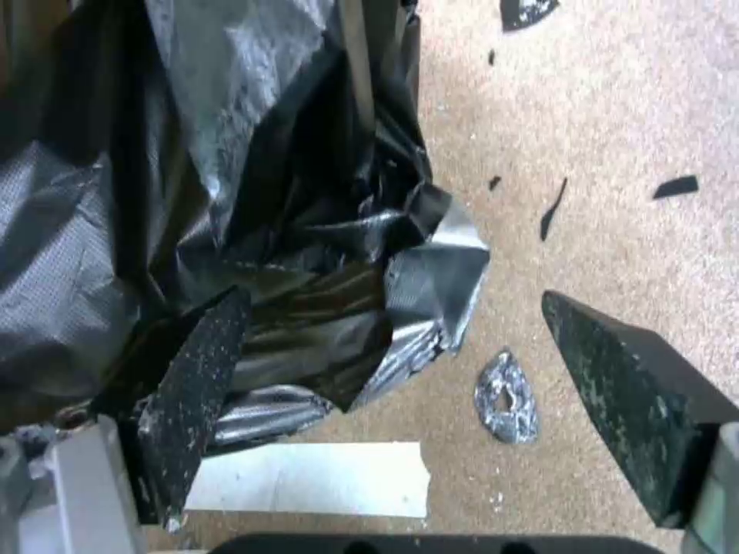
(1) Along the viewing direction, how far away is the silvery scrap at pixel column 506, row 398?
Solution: 37.3 cm.
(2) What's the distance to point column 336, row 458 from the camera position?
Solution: 40.2 cm.
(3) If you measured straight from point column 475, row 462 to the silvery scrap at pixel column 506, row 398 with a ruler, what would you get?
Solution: 5.7 cm.
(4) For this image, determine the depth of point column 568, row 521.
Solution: 34.0 cm.
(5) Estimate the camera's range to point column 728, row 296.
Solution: 33.5 cm.
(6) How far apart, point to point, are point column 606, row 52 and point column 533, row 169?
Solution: 12.6 cm.
